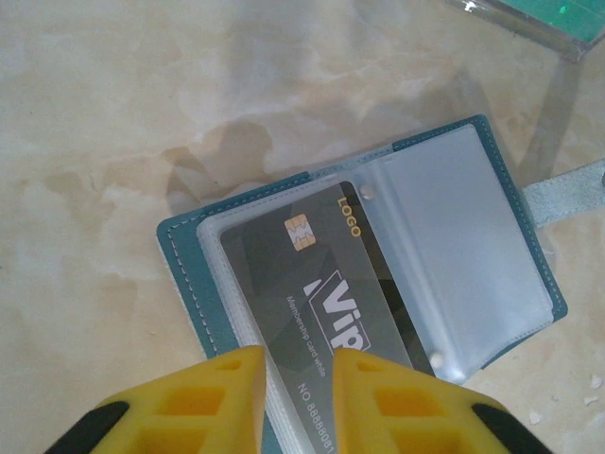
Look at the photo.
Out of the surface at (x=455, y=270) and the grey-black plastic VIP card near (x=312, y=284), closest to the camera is the grey-black plastic VIP card near (x=312, y=284).
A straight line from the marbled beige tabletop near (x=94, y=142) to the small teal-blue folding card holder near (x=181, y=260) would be 48 mm long.
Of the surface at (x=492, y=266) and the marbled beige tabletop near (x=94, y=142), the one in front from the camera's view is the marbled beige tabletop near (x=94, y=142).
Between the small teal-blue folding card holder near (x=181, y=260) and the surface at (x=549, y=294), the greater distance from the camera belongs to the surface at (x=549, y=294).
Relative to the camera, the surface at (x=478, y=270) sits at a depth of 158 mm.
